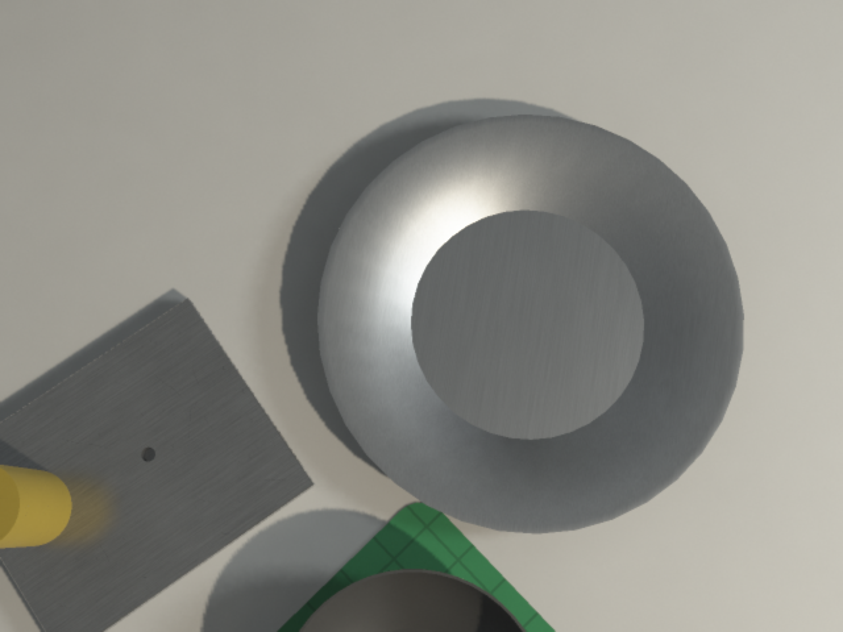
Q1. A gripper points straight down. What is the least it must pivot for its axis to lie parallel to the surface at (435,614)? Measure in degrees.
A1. 59

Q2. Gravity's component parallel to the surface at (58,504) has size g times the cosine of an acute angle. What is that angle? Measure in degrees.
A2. 0

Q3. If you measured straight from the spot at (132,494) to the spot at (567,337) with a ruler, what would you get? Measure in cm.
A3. 18

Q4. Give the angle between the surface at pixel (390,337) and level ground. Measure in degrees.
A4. 26

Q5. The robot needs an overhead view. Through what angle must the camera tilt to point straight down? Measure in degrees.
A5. 11

